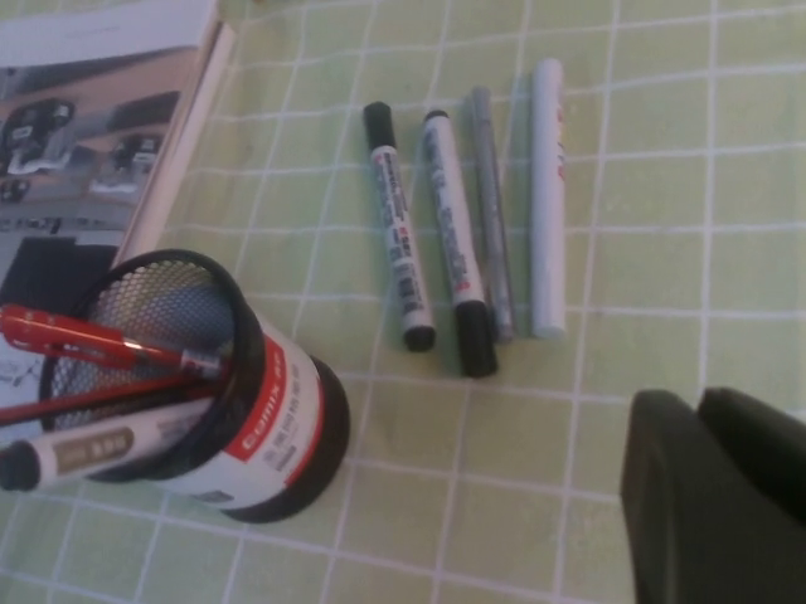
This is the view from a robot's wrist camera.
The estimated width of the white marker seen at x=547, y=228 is 1.4cm.
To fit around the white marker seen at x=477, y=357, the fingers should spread 1.4cm.
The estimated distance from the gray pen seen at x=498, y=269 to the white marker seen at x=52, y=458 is 20.0cm.
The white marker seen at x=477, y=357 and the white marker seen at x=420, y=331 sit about 3.1cm from each other.
